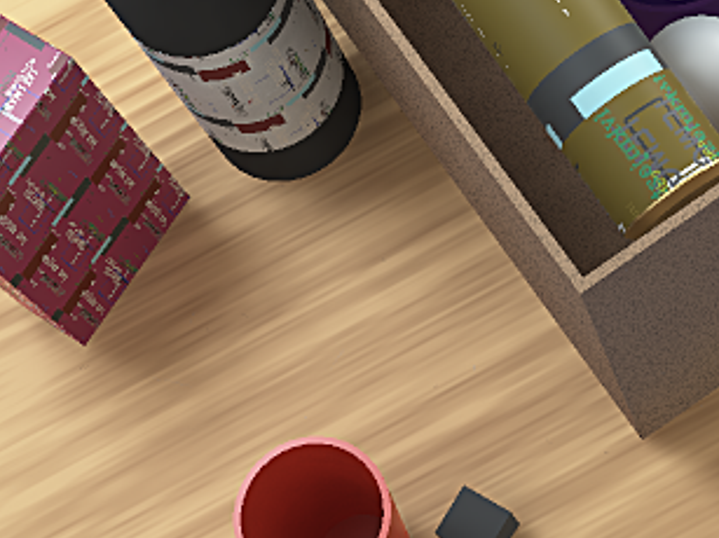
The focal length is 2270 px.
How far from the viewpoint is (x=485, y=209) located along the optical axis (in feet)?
3.277

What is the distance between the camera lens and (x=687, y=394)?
1.003m

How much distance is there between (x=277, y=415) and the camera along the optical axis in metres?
1.066

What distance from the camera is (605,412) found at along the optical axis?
3.382 feet

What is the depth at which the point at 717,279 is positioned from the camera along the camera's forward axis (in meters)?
0.896

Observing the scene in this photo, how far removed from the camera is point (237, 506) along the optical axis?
951 millimetres

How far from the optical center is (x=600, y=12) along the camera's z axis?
2.847ft

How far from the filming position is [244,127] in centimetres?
103.8
